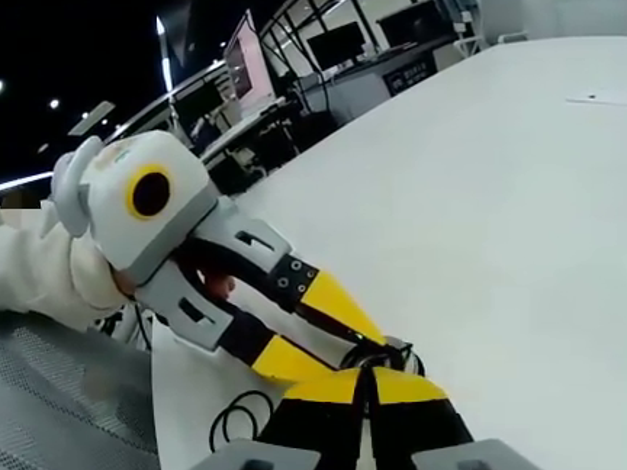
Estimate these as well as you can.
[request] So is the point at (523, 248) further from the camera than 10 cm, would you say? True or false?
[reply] true
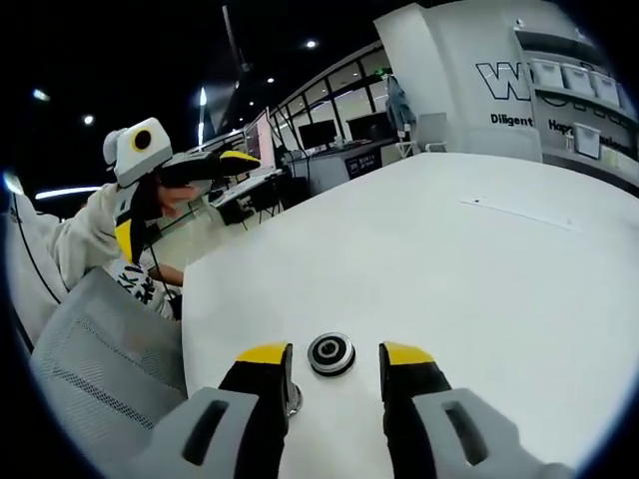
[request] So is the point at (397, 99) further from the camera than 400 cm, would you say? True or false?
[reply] false
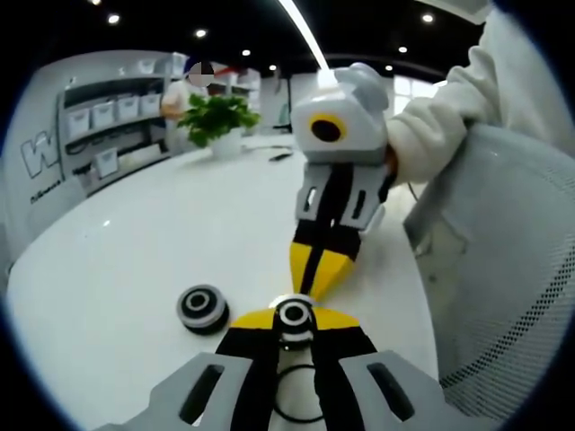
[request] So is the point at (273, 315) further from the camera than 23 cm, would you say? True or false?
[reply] false
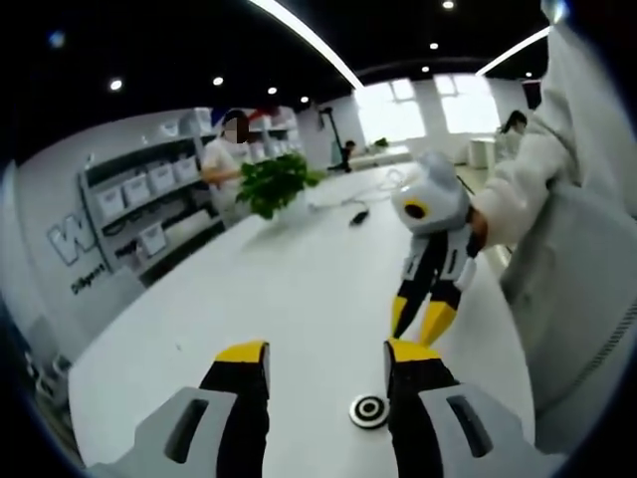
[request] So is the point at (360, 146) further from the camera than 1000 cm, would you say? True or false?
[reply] false
